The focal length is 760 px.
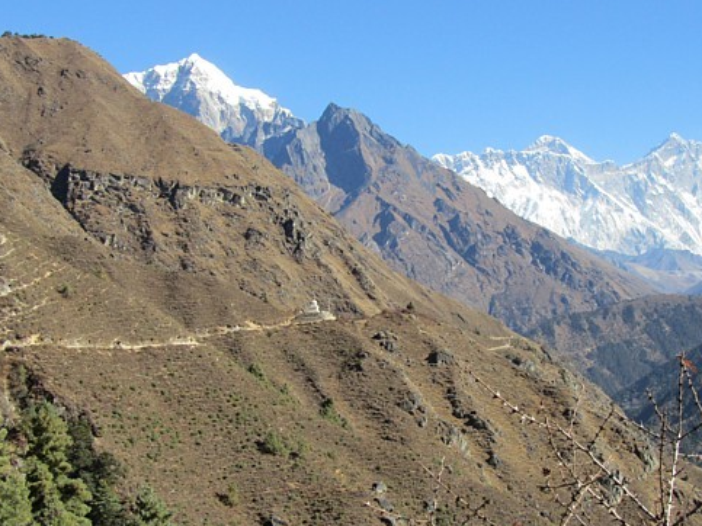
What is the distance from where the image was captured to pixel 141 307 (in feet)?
222

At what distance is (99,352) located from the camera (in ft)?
189

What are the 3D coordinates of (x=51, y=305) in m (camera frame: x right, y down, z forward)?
(-22.92, 3.28, 58.81)

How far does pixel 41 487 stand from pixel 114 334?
79.9 ft

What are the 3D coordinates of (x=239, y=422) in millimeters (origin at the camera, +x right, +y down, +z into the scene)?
(-8541, 12154, 58672)

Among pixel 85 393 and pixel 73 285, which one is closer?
pixel 85 393

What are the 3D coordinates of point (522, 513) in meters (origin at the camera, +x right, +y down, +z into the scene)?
(13.56, 19.81, 60.56)

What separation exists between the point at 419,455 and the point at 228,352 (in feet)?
65.8

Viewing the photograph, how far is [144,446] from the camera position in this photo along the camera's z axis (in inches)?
2001

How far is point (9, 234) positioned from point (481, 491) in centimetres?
4513

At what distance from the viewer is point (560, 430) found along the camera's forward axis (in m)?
7.08

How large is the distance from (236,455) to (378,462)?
1218 cm

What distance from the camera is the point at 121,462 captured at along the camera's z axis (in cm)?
4658

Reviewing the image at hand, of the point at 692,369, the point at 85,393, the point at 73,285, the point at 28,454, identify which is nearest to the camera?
the point at 692,369

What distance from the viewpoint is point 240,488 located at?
51312 mm

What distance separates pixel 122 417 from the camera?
52283 millimetres

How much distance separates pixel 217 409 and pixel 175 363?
19.1ft

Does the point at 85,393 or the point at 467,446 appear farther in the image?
the point at 467,446

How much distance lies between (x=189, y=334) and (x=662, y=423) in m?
66.0

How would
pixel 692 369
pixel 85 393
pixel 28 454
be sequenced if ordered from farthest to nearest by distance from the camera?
pixel 85 393, pixel 28 454, pixel 692 369

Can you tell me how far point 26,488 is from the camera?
33.8 metres

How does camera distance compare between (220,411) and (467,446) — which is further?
(467,446)

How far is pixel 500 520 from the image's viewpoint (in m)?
56.5
